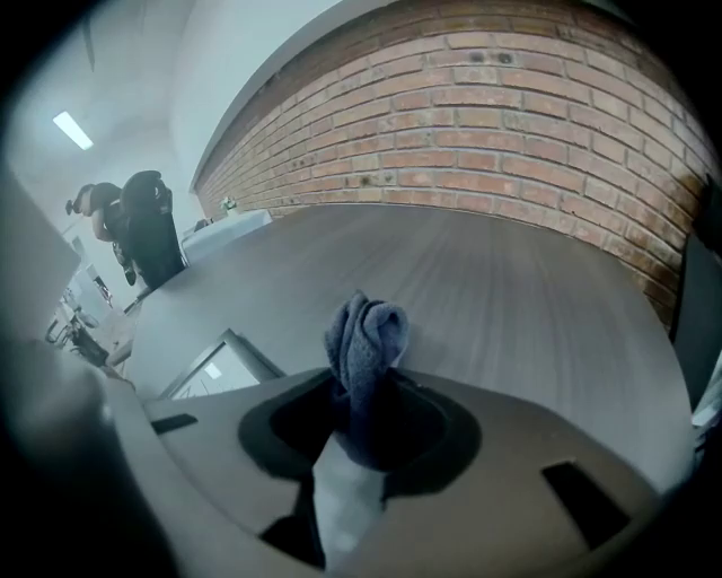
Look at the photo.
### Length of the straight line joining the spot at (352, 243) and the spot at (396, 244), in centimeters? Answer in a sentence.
A straight line from the spot at (352, 243) to the spot at (396, 244) would be 9.0 centimeters long.

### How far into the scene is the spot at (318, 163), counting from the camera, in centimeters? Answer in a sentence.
Relative to the camera, the spot at (318, 163) sits at a depth of 62.6 centimeters.

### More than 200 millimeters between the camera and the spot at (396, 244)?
yes

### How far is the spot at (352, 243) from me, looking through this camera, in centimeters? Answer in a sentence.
The spot at (352, 243) has a depth from the camera of 34.5 centimeters.

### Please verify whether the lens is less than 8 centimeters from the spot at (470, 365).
no

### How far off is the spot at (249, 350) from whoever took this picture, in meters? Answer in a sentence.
The spot at (249, 350) has a depth from the camera of 0.163 meters.

